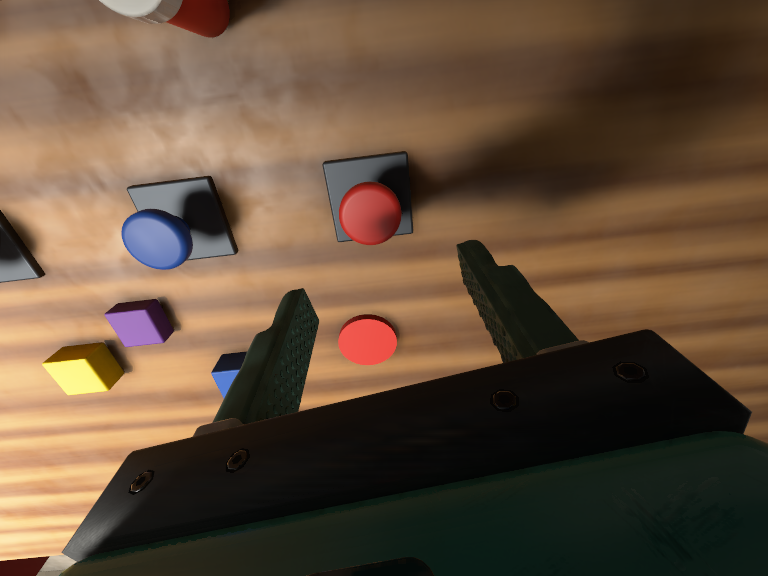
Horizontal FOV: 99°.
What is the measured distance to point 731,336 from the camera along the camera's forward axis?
1.070 feet

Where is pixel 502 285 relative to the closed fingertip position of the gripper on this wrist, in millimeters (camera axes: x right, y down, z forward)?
(38, 1, -47)

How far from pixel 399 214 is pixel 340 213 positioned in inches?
1.45

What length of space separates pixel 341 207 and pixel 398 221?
0.037 meters

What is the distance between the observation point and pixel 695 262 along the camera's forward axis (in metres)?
0.283

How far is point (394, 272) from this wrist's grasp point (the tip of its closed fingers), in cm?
12.6

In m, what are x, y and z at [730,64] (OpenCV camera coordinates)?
(0.223, -0.144, 0.212)

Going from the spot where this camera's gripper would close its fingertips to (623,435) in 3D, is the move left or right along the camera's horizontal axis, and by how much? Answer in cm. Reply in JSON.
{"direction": "right", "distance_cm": 3.4}

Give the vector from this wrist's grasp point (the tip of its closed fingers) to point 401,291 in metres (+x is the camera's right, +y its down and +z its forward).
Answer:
(0.015, 0.005, 0.135)

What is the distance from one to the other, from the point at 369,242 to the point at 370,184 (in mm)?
37

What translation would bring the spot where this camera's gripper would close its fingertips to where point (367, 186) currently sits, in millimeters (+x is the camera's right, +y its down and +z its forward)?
(-10, -59, 46)

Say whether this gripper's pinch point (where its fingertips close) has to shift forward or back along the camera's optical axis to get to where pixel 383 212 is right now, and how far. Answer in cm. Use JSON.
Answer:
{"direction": "forward", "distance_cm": 5.3}

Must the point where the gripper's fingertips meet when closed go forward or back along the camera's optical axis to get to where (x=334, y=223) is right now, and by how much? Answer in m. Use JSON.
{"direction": "forward", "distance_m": 0.097}

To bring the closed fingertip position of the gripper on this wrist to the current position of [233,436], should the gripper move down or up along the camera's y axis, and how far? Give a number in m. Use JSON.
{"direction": "down", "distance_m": 0.032}

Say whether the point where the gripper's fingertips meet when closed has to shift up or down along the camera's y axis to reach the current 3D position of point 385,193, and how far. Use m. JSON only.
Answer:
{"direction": "up", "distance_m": 0.056}

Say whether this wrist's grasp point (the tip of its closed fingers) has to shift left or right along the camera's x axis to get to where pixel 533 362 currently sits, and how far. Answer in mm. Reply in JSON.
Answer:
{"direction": "right", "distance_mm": 28}

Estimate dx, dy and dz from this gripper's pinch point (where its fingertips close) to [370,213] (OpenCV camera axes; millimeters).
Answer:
(-8, -45, 53)

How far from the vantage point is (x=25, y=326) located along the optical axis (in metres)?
0.293

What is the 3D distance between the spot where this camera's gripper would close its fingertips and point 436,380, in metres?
0.091

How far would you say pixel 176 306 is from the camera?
0.944 ft
